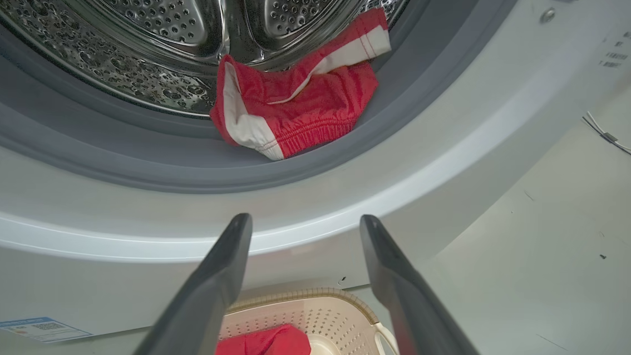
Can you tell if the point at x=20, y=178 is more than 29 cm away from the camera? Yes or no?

no

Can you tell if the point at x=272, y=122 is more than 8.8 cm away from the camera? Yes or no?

yes

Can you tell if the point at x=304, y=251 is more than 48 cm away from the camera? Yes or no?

no

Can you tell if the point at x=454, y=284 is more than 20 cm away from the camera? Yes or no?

yes

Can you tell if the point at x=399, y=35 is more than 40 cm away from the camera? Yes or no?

no

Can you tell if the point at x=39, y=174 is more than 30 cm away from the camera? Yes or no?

no

